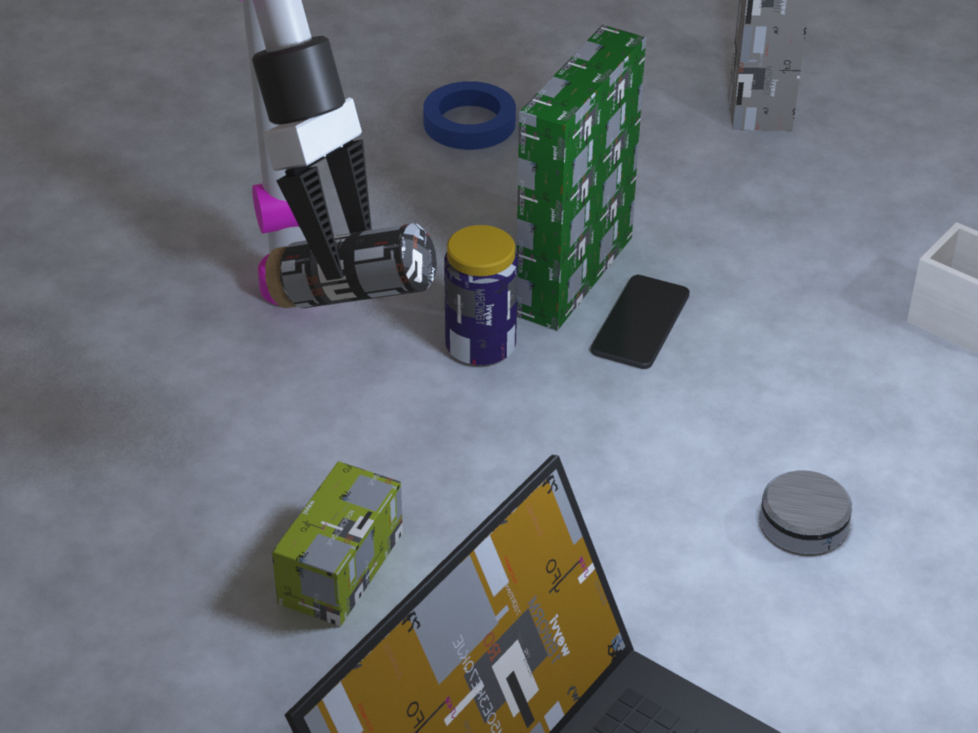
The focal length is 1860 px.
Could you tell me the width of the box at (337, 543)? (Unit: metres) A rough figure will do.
0.1

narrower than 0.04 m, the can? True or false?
False.

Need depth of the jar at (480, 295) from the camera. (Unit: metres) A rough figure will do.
1.9

